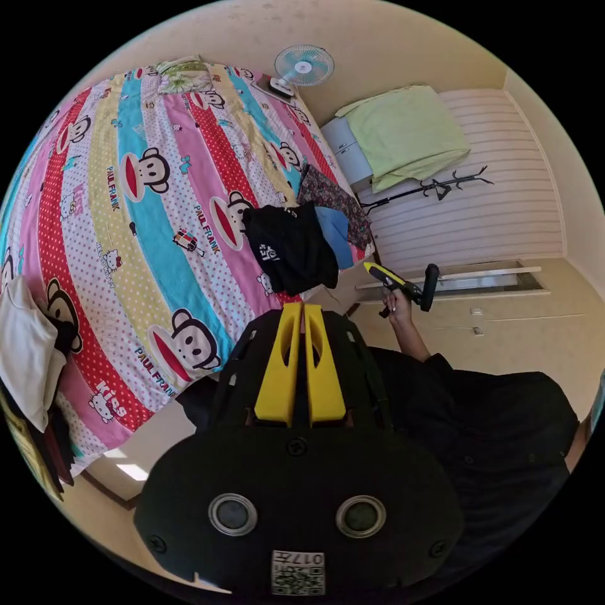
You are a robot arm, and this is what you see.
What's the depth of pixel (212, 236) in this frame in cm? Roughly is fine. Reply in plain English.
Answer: Approximately 49 cm.
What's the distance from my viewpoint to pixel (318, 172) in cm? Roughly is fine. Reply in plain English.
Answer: 82 cm, roughly.
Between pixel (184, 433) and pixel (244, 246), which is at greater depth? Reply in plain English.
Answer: Pixel (184, 433) is the farther one.
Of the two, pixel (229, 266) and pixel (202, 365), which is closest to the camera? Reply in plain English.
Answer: Going with pixel (202, 365).
